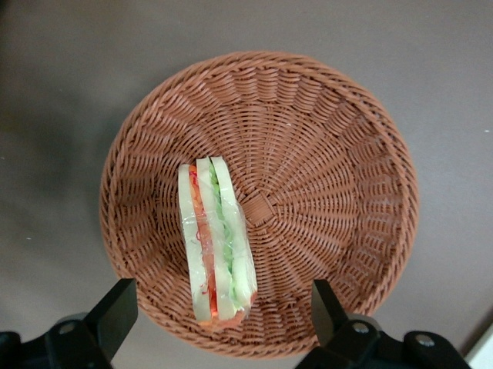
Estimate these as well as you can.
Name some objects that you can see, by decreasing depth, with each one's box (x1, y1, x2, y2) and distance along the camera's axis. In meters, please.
- brown wicker basket: [100, 52, 418, 358]; 0.307 m
- wrapped sandwich: [179, 158, 257, 330]; 0.225 m

